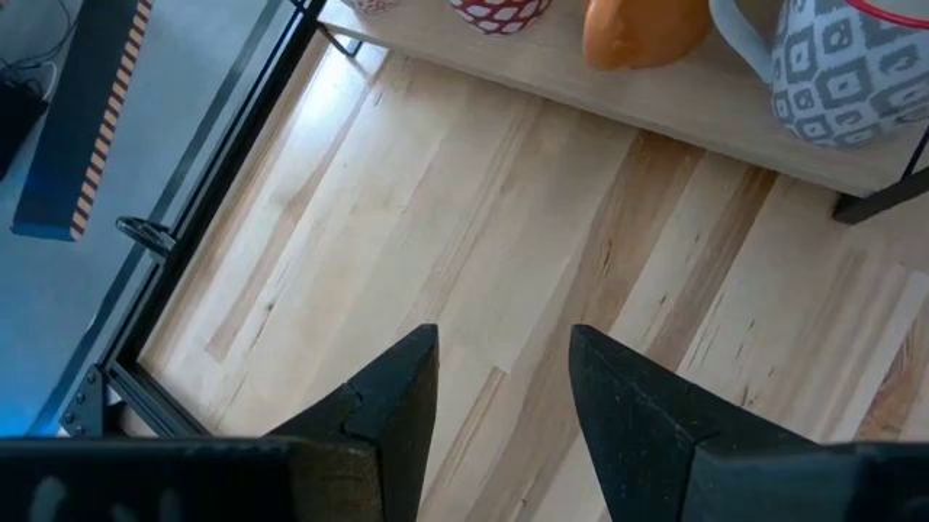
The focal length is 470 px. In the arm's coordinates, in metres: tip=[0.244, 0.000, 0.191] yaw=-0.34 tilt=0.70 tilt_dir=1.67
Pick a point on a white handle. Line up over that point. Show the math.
White handle: at (733, 26)
Spot straight below the gripper: (597, 378)
Error right in the image ~ 0.081 m
Error up in the image ~ 0.148 m
Image right, in the arm's axes = (cos(yaw), sin(yaw)) = (cos(-0.34), sin(-0.34)) = (0.943, -0.333)
Image up, in the arm's axes = (-sin(yaw), cos(yaw)) = (0.333, 0.943)
Move = error right * image right + error up * image up = 0.081 * (0.943, -0.333) + 0.148 * (0.333, 0.943) = (0.126, 0.113) m
New position = tip + move = (0.244, 0.000) + (0.126, 0.113) = (0.370, 0.113) m
Distance to move = sqrt(0.126**2 + 0.113**2) = 0.169 m
Lined up already (within 0.02 m)? 0.169 >= 0.02, so no
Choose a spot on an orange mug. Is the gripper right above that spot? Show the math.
Orange mug: at (643, 34)
Spot straight below the gripper: (597, 378)
Error right in the image ~ 0.045 m
Error up in the image ~ 0.161 m
Image right, in the arm's axes = (cos(yaw), sin(yaw)) = (cos(-0.34), sin(-0.34)) = (0.943, -0.333)
Image up, in the arm's axes = (-sin(yaw), cos(yaw)) = (0.333, 0.943)
Move = error right * image right + error up * image up = 0.045 * (0.943, -0.333) + 0.161 * (0.333, 0.943) = (0.096, 0.137) m
New position = tip + move = (0.244, 0.000) + (0.096, 0.137) = (0.340, 0.137) m
Distance to move = sqrt(0.096**2 + 0.137**2) = 0.167 m
Lined up (within 0.02 m)? 0.167 >= 0.02, so no
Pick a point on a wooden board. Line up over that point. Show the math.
Wooden board: at (694, 100)
Spot straight below the gripper: (597, 378)
Error right in the image ~ 0.071 m
Error up in the image ~ 0.150 m
Image right, in the arm's axes = (cos(yaw), sin(yaw)) = (cos(-0.34), sin(-0.34)) = (0.943, -0.333)
Image up, in the arm's axes = (-sin(yaw), cos(yaw)) = (0.333, 0.943)
Move = error right * image right + error up * image up = 0.071 * (0.943, -0.333) + 0.150 * (0.333, 0.943) = (0.117, 0.118) m
New position = tip + move = (0.244, 0.000) + (0.117, 0.118) = (0.361, 0.118) m
Distance to move = sqrt(0.117**2 + 0.118**2) = 0.166 m
Lined up already (within 0.02 m)? 0.166 >= 0.02, so no
